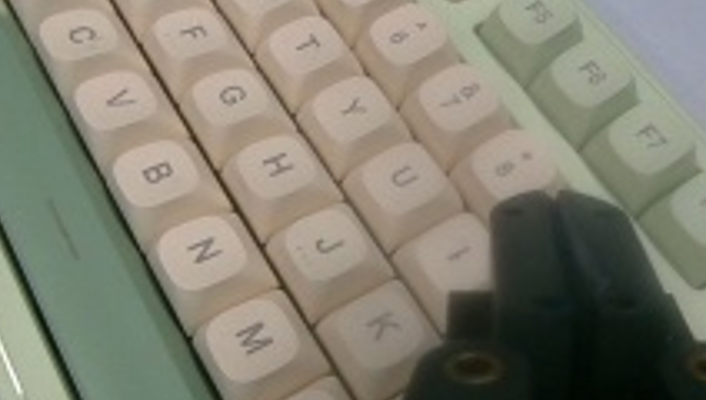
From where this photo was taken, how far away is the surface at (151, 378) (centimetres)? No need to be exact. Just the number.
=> 12
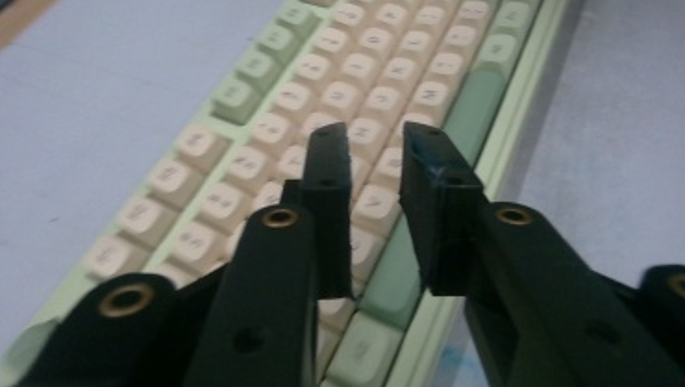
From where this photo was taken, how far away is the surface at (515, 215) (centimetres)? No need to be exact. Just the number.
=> 8
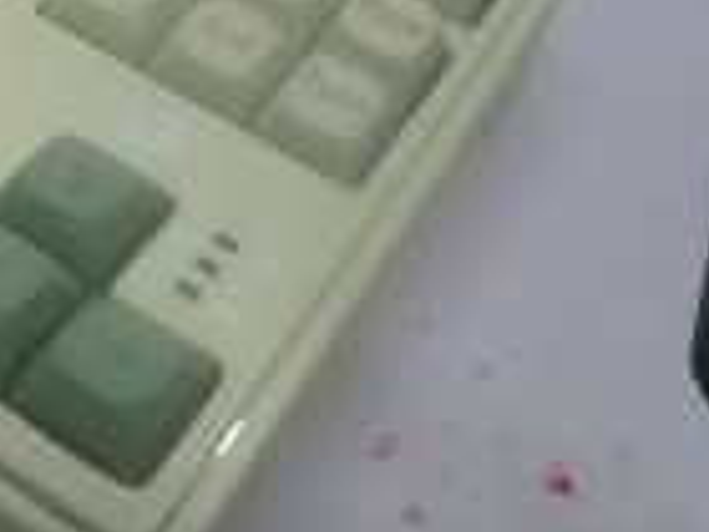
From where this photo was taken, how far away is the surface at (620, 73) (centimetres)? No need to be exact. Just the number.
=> 25
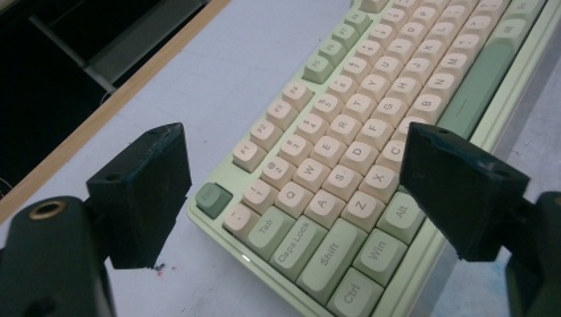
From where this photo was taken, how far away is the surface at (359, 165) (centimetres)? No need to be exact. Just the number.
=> 16
